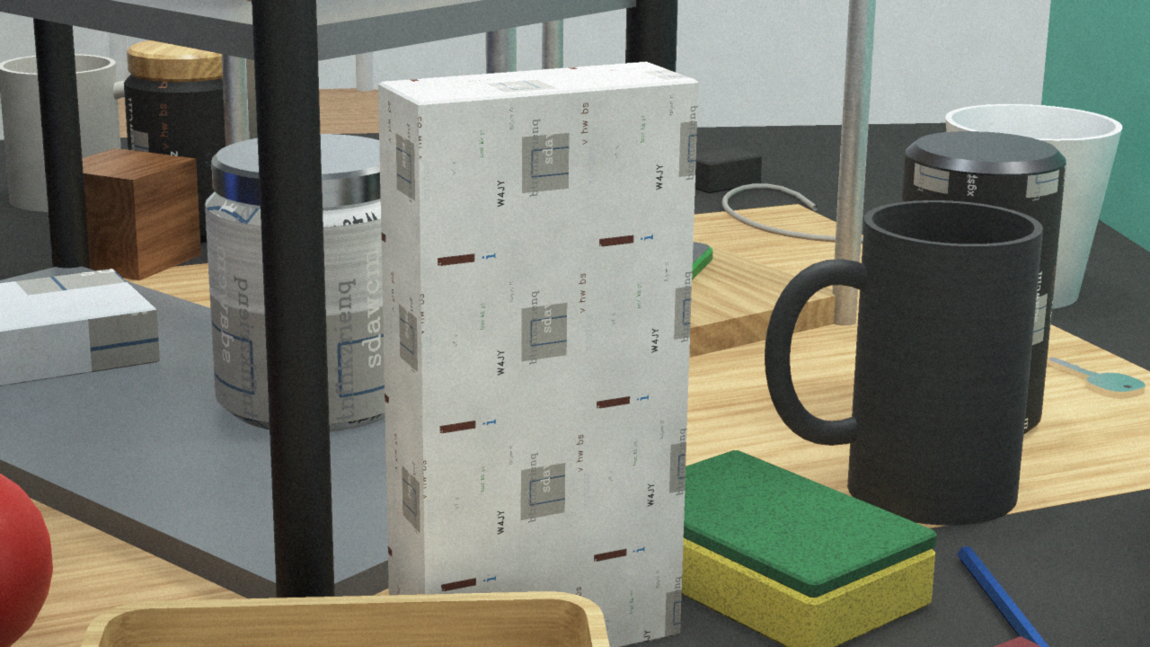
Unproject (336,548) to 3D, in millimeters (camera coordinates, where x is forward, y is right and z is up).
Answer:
(659, -84, -79)

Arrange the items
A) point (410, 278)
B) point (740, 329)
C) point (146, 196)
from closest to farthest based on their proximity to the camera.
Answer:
point (410, 278) < point (740, 329) < point (146, 196)

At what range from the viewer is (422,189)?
21.12 inches

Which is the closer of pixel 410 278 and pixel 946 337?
pixel 410 278

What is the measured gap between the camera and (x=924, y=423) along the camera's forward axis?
0.70 m

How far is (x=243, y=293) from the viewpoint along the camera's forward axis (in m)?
0.74

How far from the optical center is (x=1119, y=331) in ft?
3.08

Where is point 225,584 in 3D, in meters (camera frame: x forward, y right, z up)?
(0.652, -0.122, -0.091)

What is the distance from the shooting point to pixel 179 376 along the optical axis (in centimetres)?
82.6

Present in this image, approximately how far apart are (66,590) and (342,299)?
16.2 centimetres

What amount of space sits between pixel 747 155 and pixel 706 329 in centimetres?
34.0

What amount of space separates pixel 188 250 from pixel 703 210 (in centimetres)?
31.9

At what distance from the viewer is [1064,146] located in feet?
3.05

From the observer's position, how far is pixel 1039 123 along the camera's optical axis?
1.01 m

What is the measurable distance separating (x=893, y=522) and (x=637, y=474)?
4.06 inches

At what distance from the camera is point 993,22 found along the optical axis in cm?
325.1

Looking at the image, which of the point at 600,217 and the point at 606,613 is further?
the point at 606,613

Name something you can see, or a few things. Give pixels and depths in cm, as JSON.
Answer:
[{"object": "block", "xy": [727, 170], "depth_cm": 119.9}, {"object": "key", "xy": [1103, 381], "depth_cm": 85.6}]
